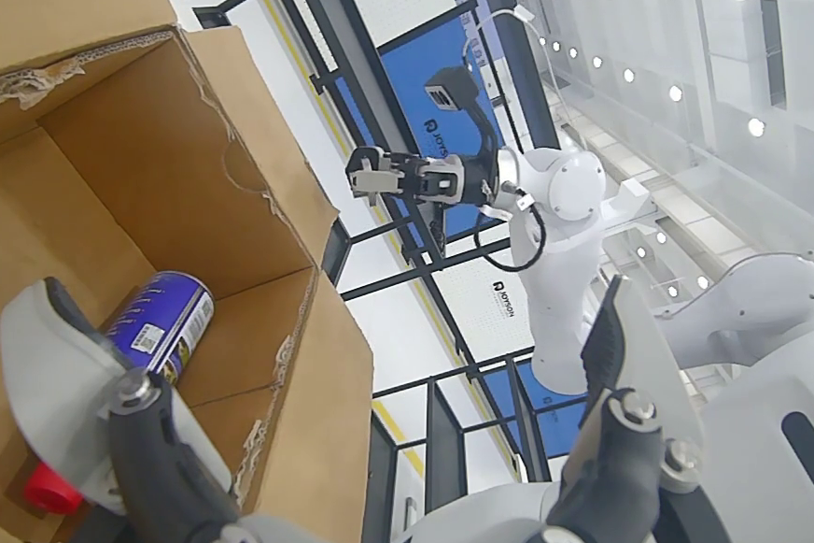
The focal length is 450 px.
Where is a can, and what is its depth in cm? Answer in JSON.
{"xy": [161, 327], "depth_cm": 33.9}
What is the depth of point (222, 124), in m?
0.36
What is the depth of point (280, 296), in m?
0.41
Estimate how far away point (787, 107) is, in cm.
419.2
